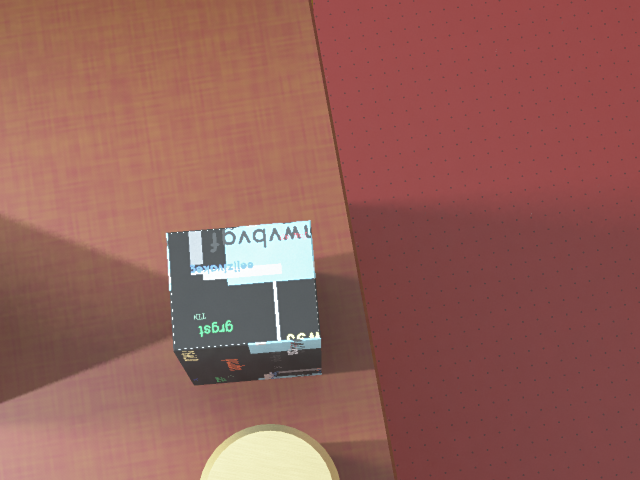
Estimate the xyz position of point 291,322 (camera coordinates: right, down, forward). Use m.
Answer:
(-0.015, 0.043, 0.754)

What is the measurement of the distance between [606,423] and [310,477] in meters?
0.958

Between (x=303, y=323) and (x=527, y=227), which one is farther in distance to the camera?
(x=527, y=227)

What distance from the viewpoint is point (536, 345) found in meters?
1.664

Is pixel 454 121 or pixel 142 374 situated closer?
pixel 142 374

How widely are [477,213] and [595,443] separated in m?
0.296

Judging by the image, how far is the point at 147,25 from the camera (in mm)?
925

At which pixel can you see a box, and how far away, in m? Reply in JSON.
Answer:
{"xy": [244, 302], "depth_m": 0.757}

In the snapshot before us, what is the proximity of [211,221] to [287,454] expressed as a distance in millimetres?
195

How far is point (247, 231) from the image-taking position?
30.15 inches

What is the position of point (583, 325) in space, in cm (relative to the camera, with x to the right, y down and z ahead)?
(30.2, 9.8, 167.0)

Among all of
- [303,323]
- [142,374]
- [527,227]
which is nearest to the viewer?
[303,323]

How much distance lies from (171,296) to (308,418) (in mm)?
149

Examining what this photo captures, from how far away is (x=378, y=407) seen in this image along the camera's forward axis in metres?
0.865

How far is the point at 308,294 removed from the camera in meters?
0.757

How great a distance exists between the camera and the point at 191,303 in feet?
2.482

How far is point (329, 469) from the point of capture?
748 millimetres

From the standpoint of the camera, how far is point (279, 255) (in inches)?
30.03
